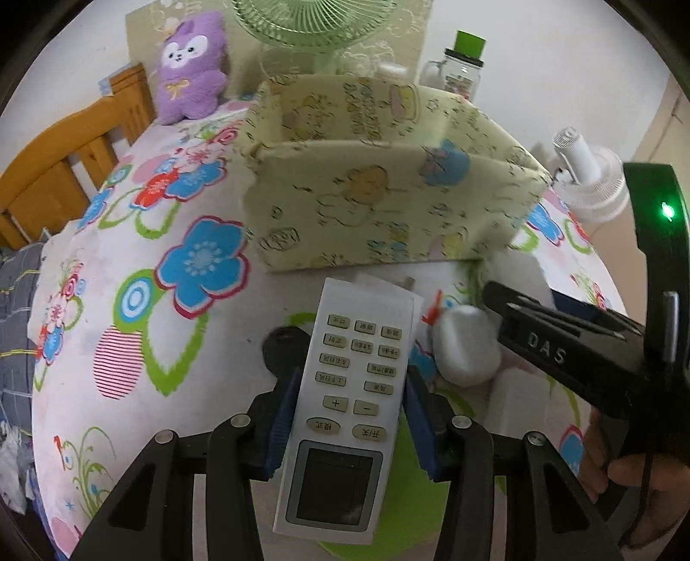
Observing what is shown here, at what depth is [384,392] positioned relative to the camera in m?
0.104

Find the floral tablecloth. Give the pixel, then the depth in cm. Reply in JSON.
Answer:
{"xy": [142, 268], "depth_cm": 17.3}

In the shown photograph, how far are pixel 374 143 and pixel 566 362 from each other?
0.401 ft

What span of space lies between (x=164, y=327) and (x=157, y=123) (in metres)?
0.463

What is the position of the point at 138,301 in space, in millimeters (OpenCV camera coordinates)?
(-164, 0, 159)

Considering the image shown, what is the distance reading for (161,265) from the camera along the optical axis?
176mm

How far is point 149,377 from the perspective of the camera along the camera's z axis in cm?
13.5

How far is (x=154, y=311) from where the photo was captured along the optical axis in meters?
0.157

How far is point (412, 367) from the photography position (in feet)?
0.371

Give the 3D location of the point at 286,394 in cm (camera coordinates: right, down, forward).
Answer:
(-2.3, 3.4, 9.1)

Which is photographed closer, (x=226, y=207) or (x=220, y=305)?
(x=220, y=305)

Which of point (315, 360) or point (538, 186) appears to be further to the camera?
point (538, 186)

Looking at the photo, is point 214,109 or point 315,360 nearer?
point 315,360

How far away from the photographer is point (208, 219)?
20.3cm

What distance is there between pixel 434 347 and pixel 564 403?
0.444 feet

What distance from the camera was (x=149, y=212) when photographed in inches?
8.02

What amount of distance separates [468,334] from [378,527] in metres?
0.132

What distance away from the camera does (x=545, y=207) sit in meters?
0.280

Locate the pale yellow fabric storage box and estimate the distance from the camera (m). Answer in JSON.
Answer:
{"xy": [388, 207], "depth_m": 0.134}

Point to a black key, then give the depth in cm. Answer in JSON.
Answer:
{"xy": [280, 350], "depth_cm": 15.3}

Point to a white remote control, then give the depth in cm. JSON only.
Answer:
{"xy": [345, 406], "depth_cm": 10.0}

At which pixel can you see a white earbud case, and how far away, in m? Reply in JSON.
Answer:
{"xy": [466, 345], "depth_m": 0.154}
